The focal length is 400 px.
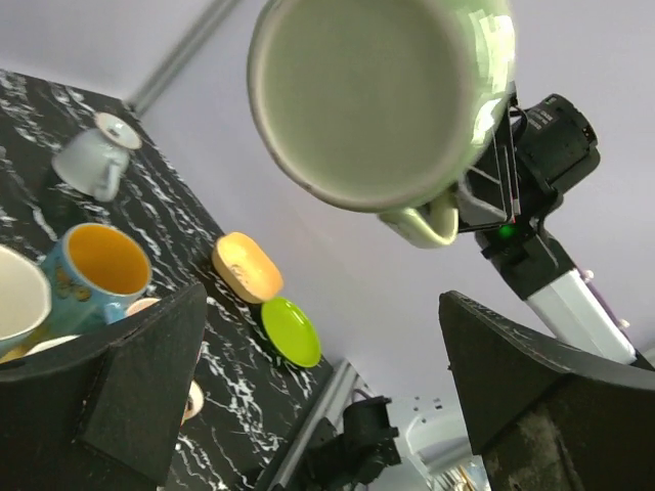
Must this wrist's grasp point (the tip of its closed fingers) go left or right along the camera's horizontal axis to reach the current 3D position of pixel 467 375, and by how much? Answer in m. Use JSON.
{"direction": "right", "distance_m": 0.044}

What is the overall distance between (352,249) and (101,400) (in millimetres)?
751

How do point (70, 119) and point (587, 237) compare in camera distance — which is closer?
point (70, 119)

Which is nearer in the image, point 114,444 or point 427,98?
point 114,444

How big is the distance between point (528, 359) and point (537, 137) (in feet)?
0.891

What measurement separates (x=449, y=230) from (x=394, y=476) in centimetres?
70.3

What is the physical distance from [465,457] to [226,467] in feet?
1.798

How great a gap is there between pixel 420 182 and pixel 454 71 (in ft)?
0.109

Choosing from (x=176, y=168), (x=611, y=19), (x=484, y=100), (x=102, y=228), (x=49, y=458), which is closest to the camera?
(x=49, y=458)

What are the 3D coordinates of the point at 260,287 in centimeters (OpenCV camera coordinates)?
(-13.1, 7.4, 76.1)

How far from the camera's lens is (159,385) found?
107 mm

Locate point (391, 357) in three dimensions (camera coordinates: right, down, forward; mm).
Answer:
(133, 231, 851)

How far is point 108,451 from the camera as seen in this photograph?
8.3 centimetres

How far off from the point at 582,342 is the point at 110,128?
64.7 cm

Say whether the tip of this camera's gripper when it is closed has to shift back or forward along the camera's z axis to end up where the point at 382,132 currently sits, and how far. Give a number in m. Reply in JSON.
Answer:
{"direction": "back", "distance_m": 0.024}

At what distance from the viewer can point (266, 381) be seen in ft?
2.051

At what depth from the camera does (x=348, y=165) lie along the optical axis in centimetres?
13.4

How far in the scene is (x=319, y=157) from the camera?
0.136 m

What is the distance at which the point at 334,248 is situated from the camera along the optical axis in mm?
834

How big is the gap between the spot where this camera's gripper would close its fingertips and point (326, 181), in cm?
4.4

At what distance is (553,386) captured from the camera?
77 millimetres

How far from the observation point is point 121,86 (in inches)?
32.37

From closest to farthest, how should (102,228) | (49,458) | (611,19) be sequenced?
1. (49,458)
2. (102,228)
3. (611,19)

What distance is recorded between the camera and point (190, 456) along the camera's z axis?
1.452ft

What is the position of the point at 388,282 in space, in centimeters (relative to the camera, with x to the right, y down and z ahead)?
(12.2, 6.9, 82.0)

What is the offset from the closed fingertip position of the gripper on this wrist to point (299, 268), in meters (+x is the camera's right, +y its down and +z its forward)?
(-0.062, 0.022, 0.712)

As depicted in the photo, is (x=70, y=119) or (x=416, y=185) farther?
(x=70, y=119)
